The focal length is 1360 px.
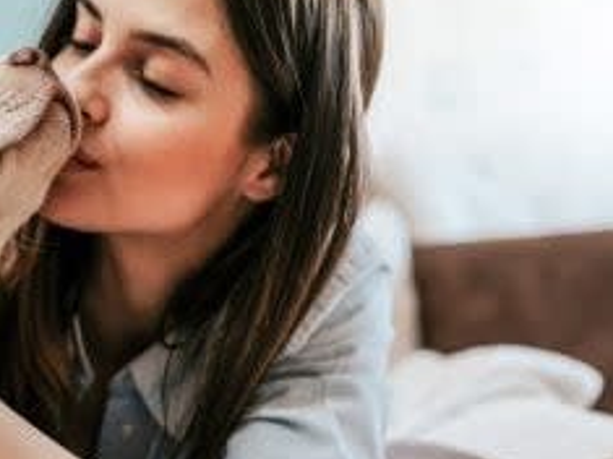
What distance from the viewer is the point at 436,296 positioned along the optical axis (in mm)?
2700

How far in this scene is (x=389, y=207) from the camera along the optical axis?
2.93 metres

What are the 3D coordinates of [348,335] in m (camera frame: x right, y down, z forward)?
(0.04, 0.09, 1.22)

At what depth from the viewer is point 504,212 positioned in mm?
3340

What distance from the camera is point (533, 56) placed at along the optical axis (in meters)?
4.04

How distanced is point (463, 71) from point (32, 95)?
2.88m

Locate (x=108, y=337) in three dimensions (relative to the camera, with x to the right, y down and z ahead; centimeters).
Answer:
(-19, 10, 130)

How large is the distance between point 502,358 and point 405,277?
0.83 metres

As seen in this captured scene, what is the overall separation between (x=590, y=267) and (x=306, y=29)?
59.5 inches

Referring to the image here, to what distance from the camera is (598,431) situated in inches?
64.0

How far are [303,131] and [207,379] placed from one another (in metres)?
0.23

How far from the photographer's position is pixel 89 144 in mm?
1092

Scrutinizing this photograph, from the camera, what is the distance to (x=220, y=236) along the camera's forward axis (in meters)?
1.30

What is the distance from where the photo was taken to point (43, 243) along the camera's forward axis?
126 cm

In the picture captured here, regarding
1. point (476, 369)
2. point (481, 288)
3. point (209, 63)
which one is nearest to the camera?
point (209, 63)

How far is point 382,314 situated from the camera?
51.5 inches

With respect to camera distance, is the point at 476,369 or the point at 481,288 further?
the point at 481,288

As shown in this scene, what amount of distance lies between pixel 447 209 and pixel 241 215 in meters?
1.74

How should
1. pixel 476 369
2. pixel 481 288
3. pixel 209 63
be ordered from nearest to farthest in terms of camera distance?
pixel 209 63 → pixel 476 369 → pixel 481 288

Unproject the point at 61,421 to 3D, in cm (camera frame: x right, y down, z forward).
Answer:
(-22, 17, 119)

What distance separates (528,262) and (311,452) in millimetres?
1607
